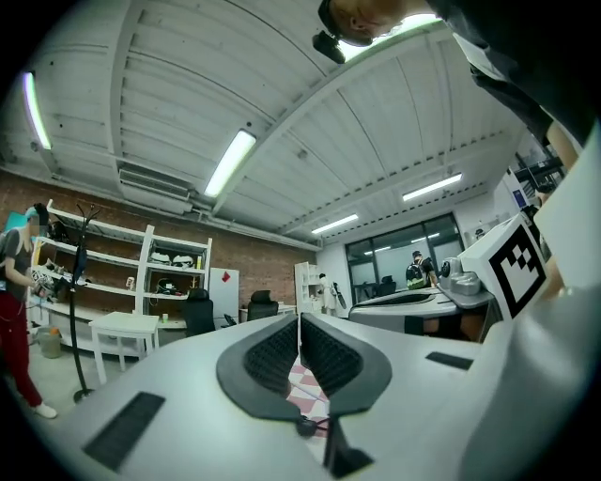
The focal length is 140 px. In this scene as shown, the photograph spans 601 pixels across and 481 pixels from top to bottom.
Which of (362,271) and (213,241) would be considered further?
(362,271)

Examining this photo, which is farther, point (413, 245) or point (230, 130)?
point (413, 245)

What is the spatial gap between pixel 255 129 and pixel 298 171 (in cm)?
92.1

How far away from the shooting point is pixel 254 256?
11.565ft

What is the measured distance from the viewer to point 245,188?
241.3 cm

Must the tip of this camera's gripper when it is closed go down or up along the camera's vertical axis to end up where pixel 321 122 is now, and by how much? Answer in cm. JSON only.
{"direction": "up", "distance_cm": 147.3}

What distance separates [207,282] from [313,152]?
99.45 inches

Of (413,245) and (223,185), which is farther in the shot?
(413,245)

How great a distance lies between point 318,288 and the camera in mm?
4442

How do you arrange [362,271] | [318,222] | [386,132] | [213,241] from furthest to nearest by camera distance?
[362,271] → [318,222] → [213,241] → [386,132]

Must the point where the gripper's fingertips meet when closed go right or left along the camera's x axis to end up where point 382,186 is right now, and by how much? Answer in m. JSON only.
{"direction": "right", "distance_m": 1.513}

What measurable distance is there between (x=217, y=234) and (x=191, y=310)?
1.840 m

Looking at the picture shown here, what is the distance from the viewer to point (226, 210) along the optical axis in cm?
304.3

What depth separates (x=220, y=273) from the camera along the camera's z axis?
2.221 metres

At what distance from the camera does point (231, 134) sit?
1.405 m

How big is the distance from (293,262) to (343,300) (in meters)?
1.914

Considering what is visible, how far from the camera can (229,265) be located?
2.979 m

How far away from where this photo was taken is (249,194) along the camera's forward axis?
2.606m

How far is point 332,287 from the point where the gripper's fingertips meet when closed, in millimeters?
4151

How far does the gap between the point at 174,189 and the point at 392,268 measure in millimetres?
5511

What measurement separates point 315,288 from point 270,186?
3.393m

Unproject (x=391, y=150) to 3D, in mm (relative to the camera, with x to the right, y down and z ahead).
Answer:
(1367, -1379, 1697)

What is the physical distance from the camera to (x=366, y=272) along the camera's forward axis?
14.010 feet

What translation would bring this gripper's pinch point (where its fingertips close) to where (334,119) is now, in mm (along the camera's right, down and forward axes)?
(397, -1493, 1221)

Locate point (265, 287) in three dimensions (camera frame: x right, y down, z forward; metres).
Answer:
(-0.901, 1.159, 3.504)

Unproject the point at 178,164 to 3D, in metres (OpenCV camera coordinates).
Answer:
(-1.864, -1.192, 1.617)

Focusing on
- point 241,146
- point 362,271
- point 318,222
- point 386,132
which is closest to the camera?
point 241,146
